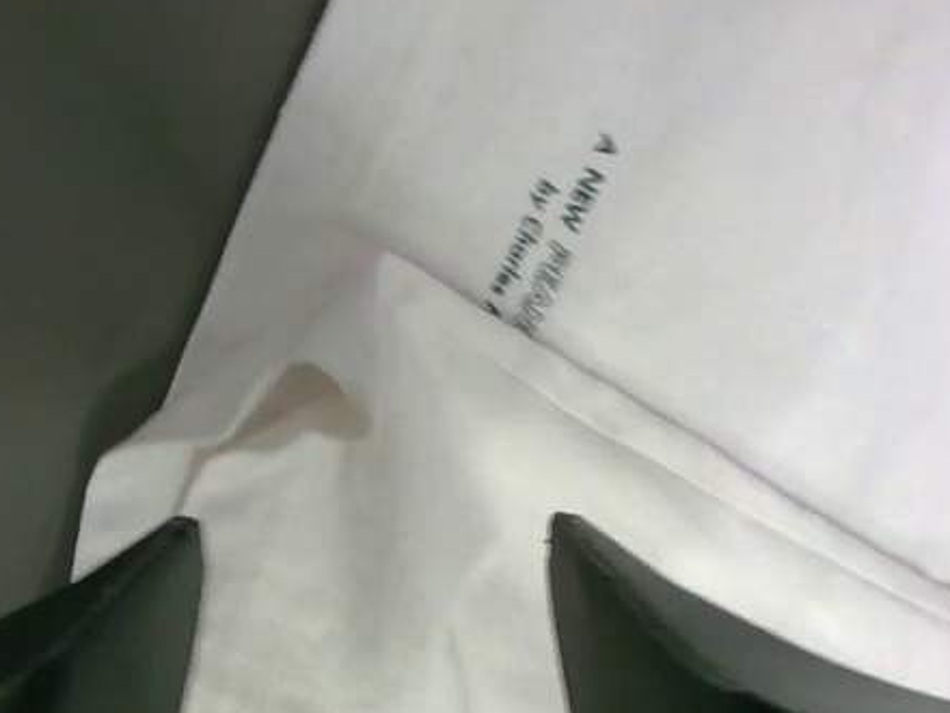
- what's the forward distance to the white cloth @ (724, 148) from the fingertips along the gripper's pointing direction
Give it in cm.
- roughly 11.3 cm
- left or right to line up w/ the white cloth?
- right
